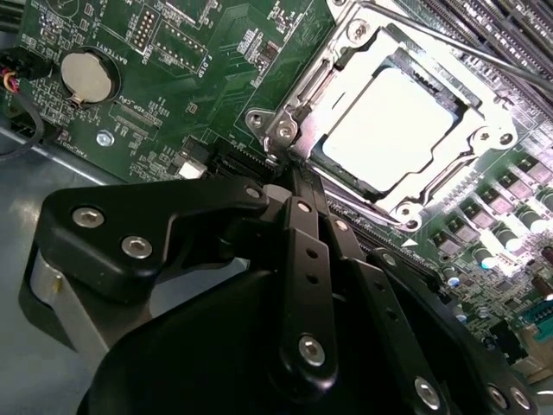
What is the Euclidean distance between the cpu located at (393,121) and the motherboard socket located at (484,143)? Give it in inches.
1.7 inches.

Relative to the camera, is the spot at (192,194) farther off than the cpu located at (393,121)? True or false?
False.

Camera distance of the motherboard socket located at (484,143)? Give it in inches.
5.7 inches.

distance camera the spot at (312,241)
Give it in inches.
3.9 inches.

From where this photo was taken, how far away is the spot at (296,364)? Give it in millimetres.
62 millimetres.

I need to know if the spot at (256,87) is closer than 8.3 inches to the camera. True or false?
True.

